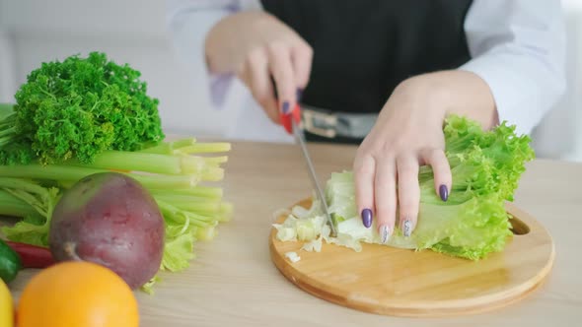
Prompt: Tell me the distance between the red chili pepper located at (33, 255) and the wooden cutting board located at (421, 273). Measure in cm. Number only.
Response: 31.4

Prompt: Tell me the distance between the knife located at (300, 139) and the green leafy vegetable located at (437, 218). Measure in cm. Number only.
Response: 23.3

Prompt: How wide is the red chili pepper from the gripper's point of view in cm? Number only.
Response: 1.9

Prompt: Give the depth of the green leafy vegetable located at (437, 218) relative to the camera. Measure in cm. Number only.
Response: 82.3

Prompt: If you measured the green leafy vegetable located at (437, 218) with a tape, what would you get along its longest side in cm? Number only.
Response: 21.8

Prompt: Which is nearer in depth, the wooden cutting board located at (421, 273) or the knife?
Response: wooden cutting board

